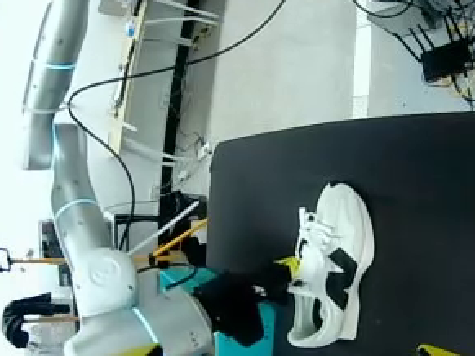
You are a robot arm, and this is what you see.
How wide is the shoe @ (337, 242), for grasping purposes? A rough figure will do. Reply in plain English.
The shoe @ (337, 242) is roughly 0.11m across.

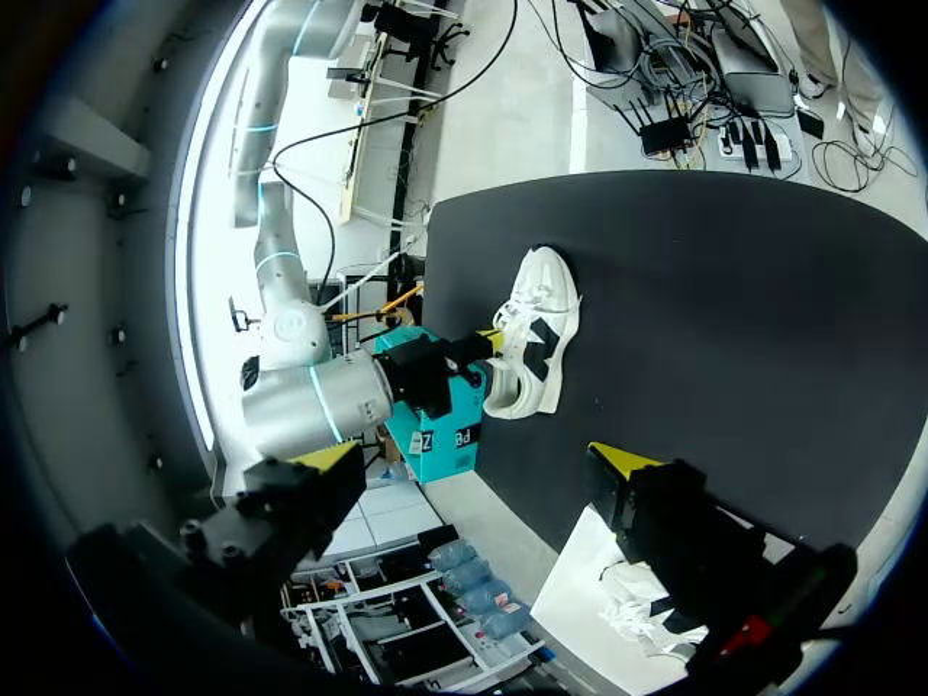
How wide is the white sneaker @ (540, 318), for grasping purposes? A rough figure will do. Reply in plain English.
The white sneaker @ (540, 318) is roughly 0.12m across.

